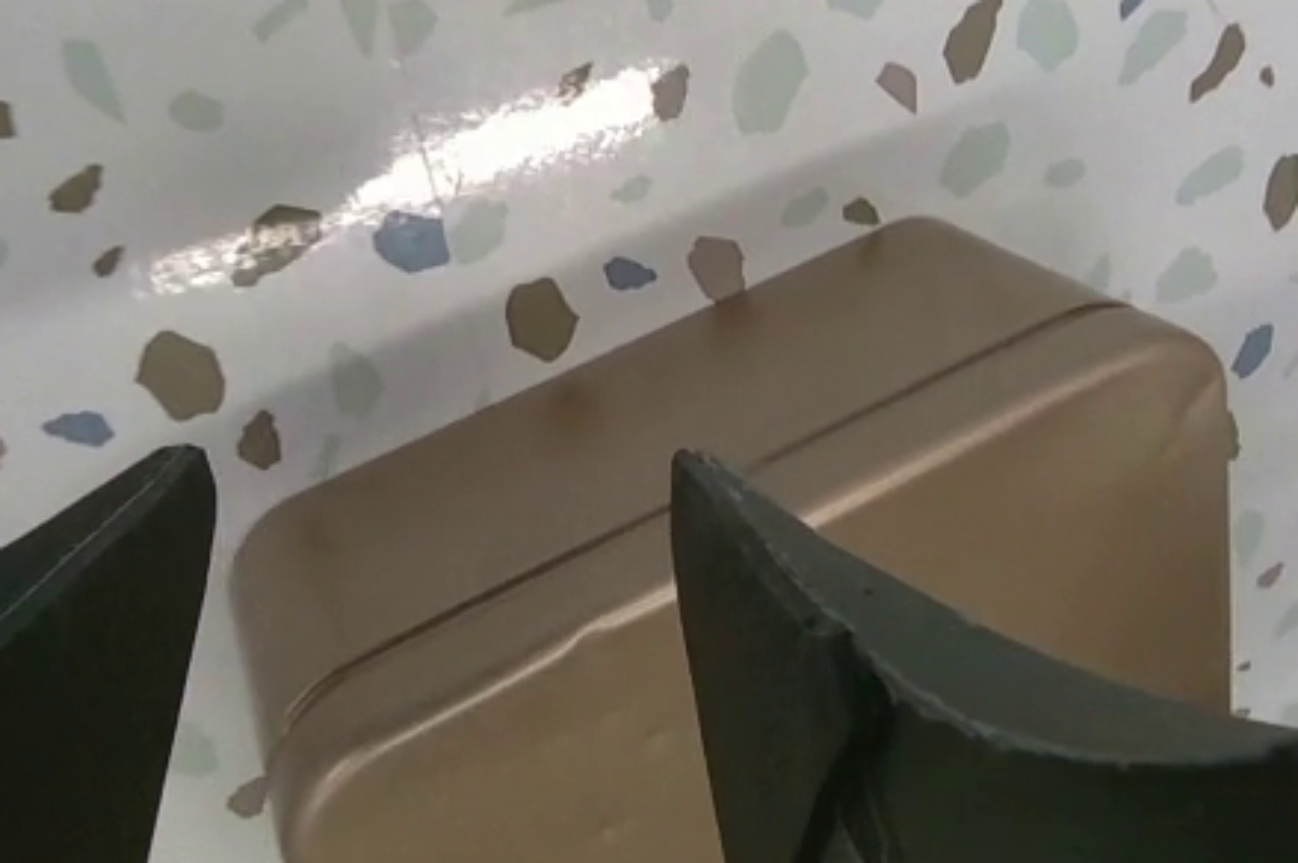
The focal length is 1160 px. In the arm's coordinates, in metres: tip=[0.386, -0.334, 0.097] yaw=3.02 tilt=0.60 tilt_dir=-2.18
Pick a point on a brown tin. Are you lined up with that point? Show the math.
Brown tin: pixel (557, 775)
Going straight down, the gripper lands at: (328, 286)
Offset right in the picture ≈ 0.022 m
Offset up in the picture ≈ -0.064 m
Picture right, in the arm's axes = (cos(yaw), sin(yaw)) = (cos(3.02), sin(3.02)) = (-0.993, 0.121)
Picture up, in the arm's axes = (-sin(yaw), cos(yaw)) = (-0.121, -0.993)
Move = offset right * picture right + offset up * picture up = 0.022 * (-0.993, 0.121) + (-0.064) * (-0.121, -0.993) = (-0.014, 0.066) m
Target = tip + move = (0.386, -0.334) + (-0.014, 0.066) = (0.372, -0.268) m
Length of the move = sqrt((-0.014)^2 + 0.066^2) = 0.067 m
Lined up (within 0.02 m)? 0.067 >= 0.02, so no
